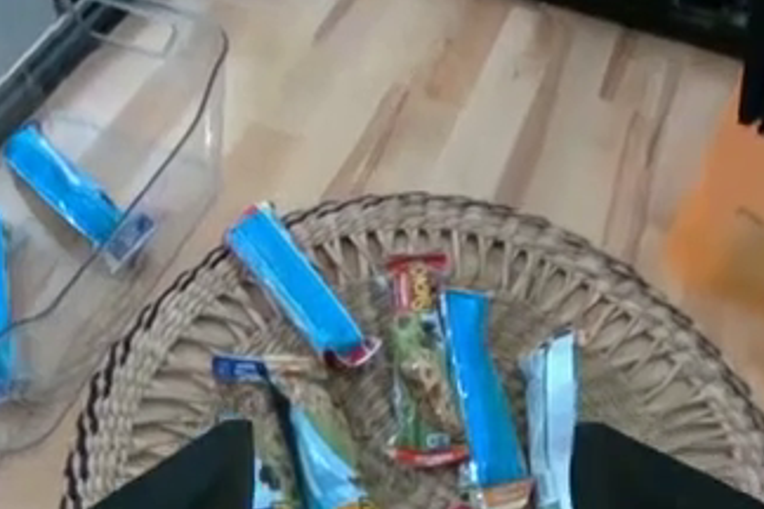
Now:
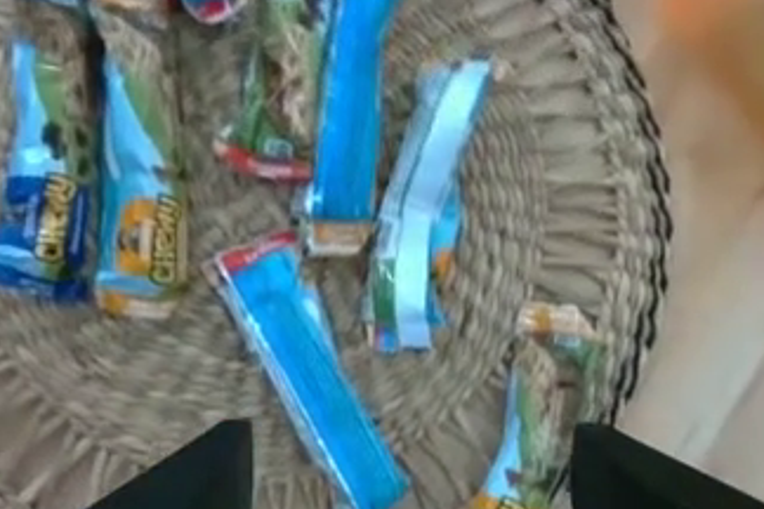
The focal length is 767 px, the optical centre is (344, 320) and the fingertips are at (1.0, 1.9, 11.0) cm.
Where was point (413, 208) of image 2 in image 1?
[556, 459]
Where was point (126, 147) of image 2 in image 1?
[323, 468]
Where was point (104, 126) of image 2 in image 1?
[301, 459]
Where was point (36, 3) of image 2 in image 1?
[234, 385]
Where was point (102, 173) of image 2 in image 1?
[306, 497]
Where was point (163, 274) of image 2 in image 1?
out of view
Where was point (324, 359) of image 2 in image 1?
out of view
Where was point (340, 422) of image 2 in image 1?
out of view
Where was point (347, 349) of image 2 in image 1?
out of view
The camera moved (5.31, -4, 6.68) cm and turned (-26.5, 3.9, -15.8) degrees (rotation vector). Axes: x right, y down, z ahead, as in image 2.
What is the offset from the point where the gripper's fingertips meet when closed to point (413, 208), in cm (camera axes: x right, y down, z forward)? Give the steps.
Match in image 1: (556, 459)
Lens distortion: small
Corrected for the turn = (556, 459) rotated by (26.5, -3.9, 15.8) degrees = (506, 148)
Parallax in x = 506 - 413 = 93 px
Pixels from centre = 506 - 344 = 162 px
Depth = (focal length × move right - pixels from centre × move ahead) / parallax = (767 × 5.31 - 162 × 6.68) / 93 = (4072.77 - 1082.16) / 93 = 2990.61 / 93 = 32.2 cm
Right of the camera = (x - centre x) × depth / focal length = (413 - 344) × 32.2 / 767 = 2.9 cm
Down from the camera = (y - centre y) × depth / focal length = (208 - 320) × 32.2 / 767 = -4.7 cm
Offset = (right, down, depth) - fingertips = (2.9, -4.7, 32.2) - (1.0, 1.9, 11.0) = (1.9, -6.6, 21.2) cm
Between the fingers? no
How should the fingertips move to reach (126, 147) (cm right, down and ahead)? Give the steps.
Match in image 1: (323, 468)
Lens distortion: small
Corrected for the turn = (323, 468) rotated by (26.5, -3.9, 15.8) degrees = (279, 91)
Parallax in x = 279 - 126 = 153 px
Pixels from centre = 279 - 344 = -65 px
Depth = (focal length × move right - pixels from centre × move ahead) / parallax = (767 × 5.31 - (-65) × 6.68) / 153 = (4072.77 - (-434.2)) / 153 = 4506.97 / 153 = 29.5 cm
Right of the camera = (x - centre x) × depth / focal length = (126 - 344) × 29.5 / 767 = -8.4 cm
Down from the camera = (y - centre y) × depth / focal length = (147 - 320) × 29.5 / 767 = -6.7 cm
Offset = (right, down, depth) - fingertips = (-8.4, -6.7, 29.5) - (1.0, 1.9, 11.0) = (-9.4, -8.6, 18.5) cm
Between the fingers? no
